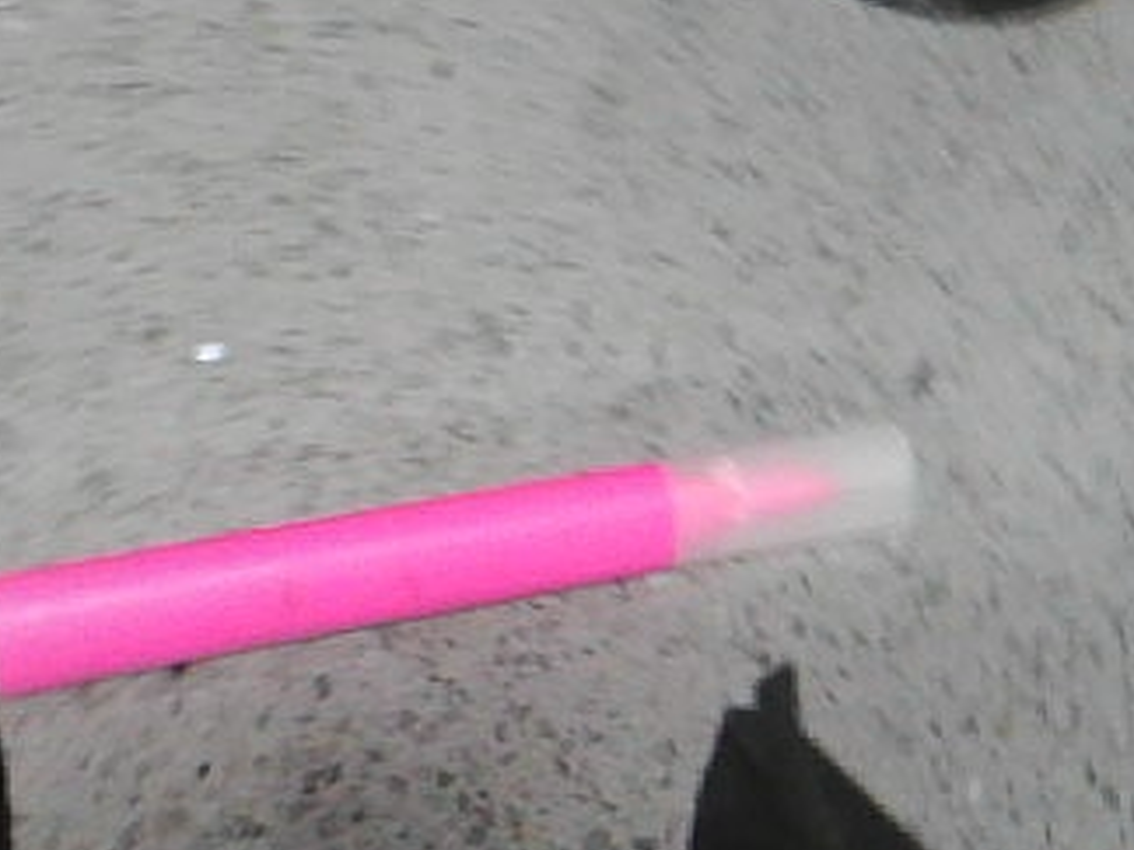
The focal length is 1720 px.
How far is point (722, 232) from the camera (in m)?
0.271
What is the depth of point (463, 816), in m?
0.221
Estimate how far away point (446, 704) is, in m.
0.229
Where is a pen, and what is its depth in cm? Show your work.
Position in the image: (365, 575)
Edges: (410, 502), (431, 615)
Size in pixels = √((431 − 410)² + (615 − 502)²) = 115 px
Physical size ≈ 1.5 cm
Depth = focal length × physical size ÷ size in pixels = 1720 × 1.5 ÷ 115 = 22.4 cm
